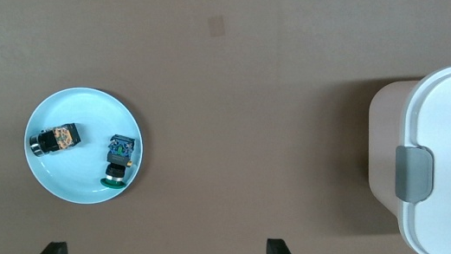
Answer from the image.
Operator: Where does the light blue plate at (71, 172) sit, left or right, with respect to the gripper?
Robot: left
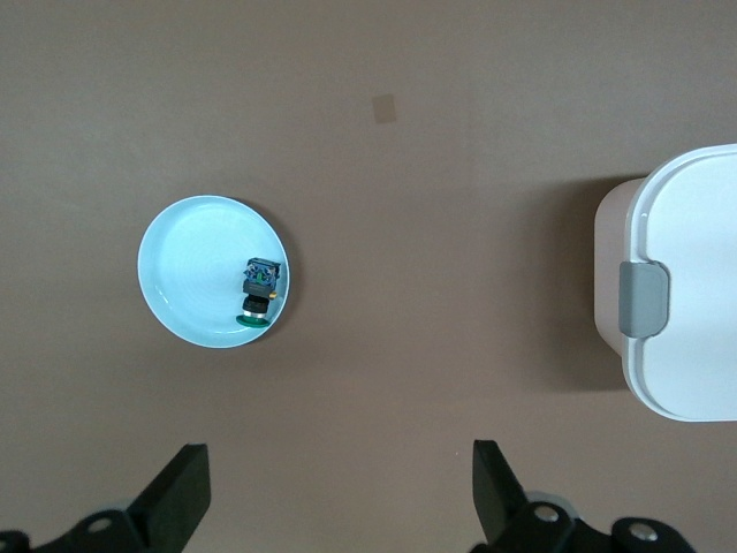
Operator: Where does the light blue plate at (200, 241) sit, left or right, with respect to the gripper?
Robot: left
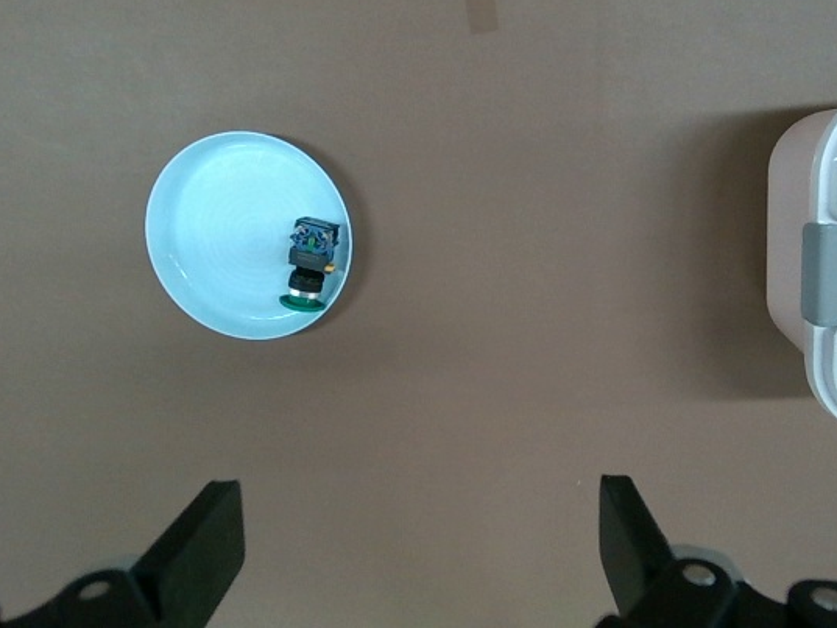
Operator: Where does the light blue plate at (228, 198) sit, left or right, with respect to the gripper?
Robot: left
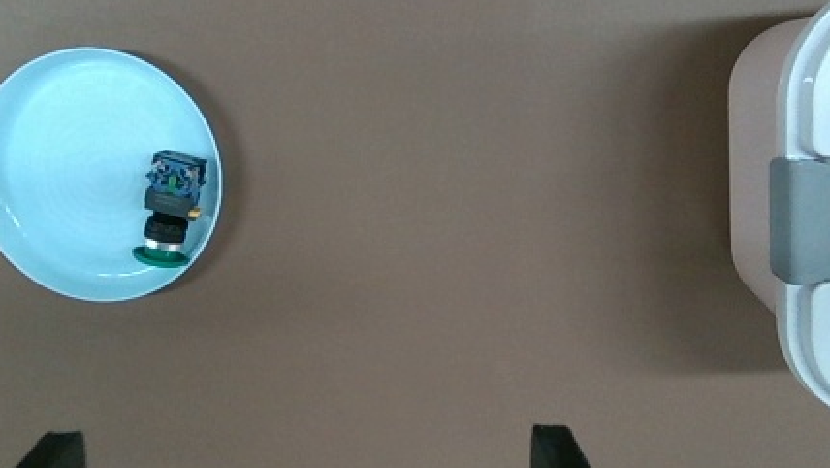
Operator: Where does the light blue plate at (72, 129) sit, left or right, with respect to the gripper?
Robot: left
